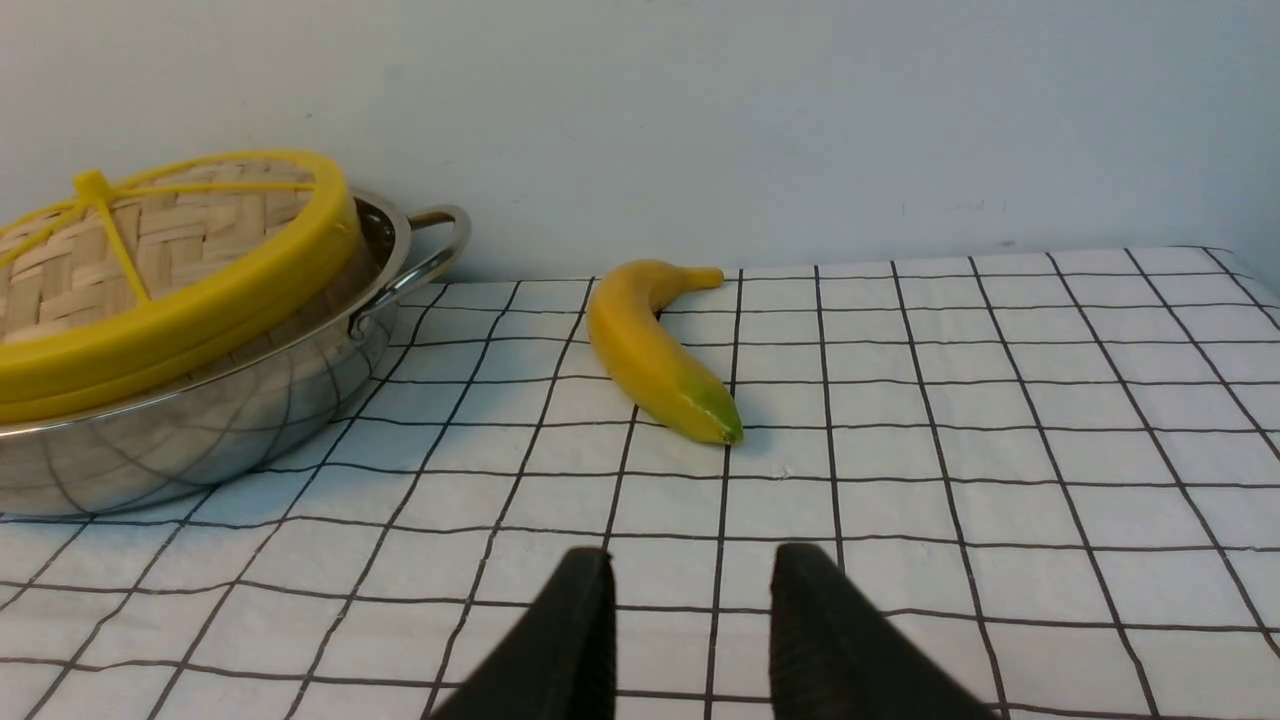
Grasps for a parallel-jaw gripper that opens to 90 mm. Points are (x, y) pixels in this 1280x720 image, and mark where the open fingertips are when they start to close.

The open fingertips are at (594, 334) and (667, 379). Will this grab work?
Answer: No

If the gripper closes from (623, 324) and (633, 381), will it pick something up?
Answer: No

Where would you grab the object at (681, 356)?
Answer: [[566, 367], [690, 344]]

